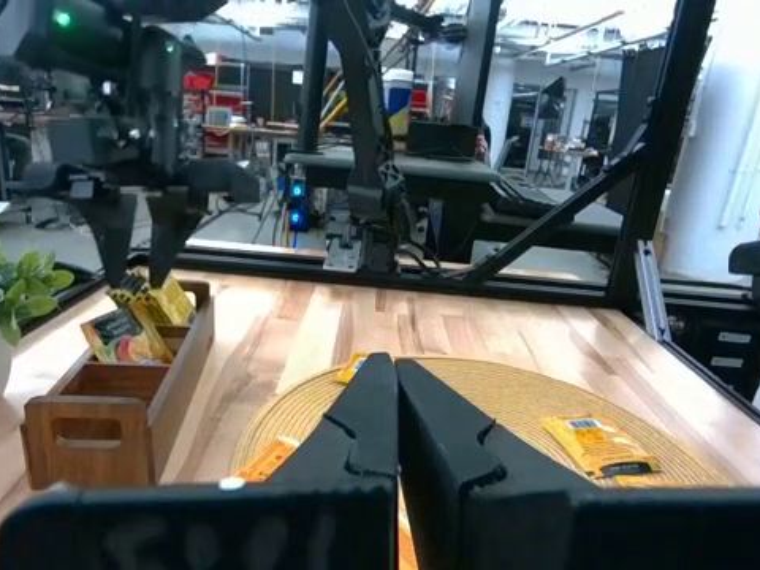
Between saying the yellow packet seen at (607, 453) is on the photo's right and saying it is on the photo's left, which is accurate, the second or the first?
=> The first.
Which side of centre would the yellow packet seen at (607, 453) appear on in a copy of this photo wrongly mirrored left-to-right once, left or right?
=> Left.
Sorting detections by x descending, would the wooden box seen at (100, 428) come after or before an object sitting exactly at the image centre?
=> After.
